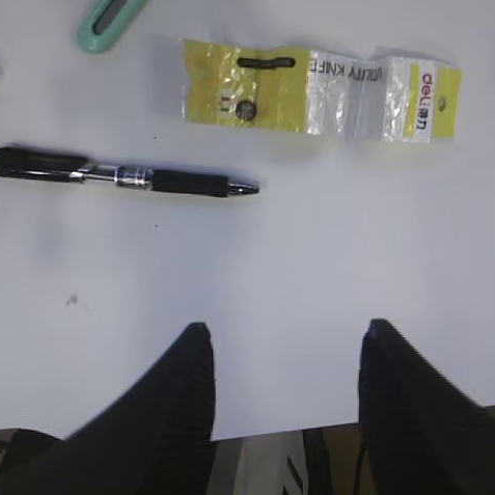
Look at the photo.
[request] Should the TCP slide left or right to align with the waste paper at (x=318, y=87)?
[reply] Should be right.
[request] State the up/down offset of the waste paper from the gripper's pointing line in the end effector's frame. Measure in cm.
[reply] A correction of 3.4 cm up.
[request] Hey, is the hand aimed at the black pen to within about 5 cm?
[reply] No
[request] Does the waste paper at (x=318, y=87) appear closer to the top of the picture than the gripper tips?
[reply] Yes.
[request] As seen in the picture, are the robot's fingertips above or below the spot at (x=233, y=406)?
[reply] In the picture, the robot's fingertips are above the spot at (x=233, y=406).
